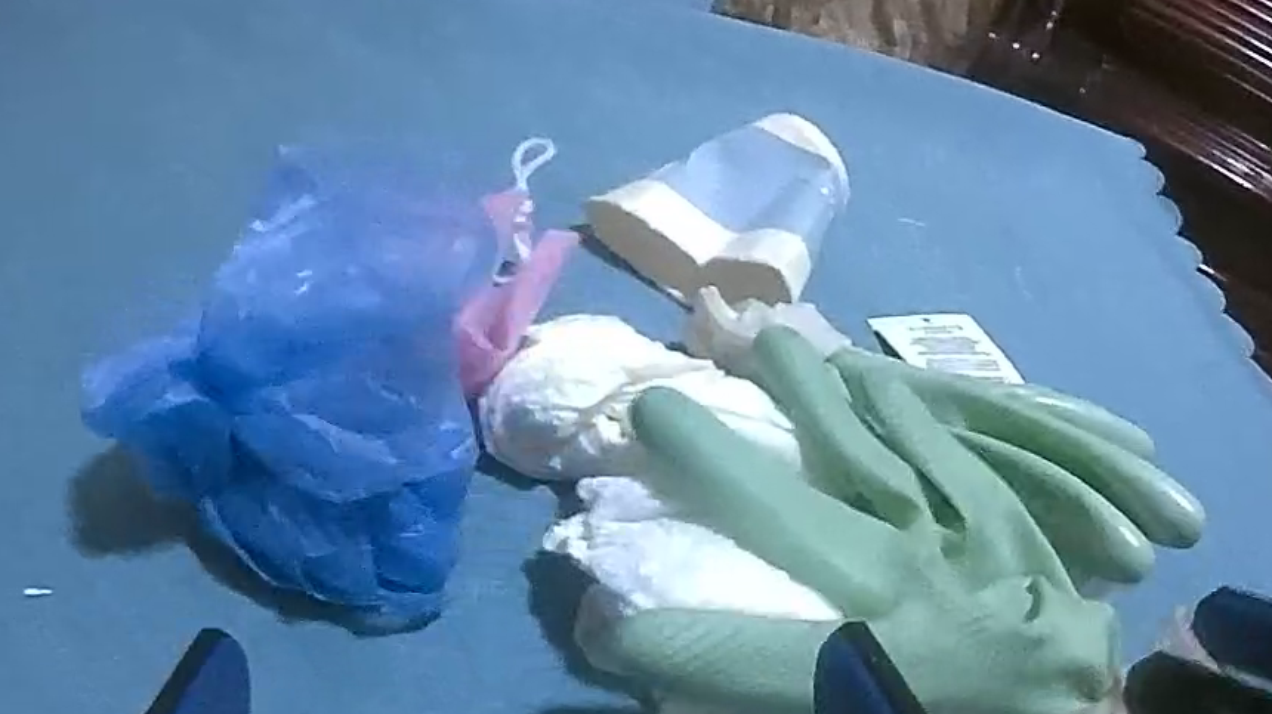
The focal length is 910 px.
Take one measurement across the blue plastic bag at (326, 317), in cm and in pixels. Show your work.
Real size ≈ 9.1 cm
Edges: (238, 554), (383, 165)
Apparent size = √((383 − 238)² + (554 − 165)²) = 415 px
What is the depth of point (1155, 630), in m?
0.215
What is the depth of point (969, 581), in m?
0.183
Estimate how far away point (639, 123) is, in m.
0.407
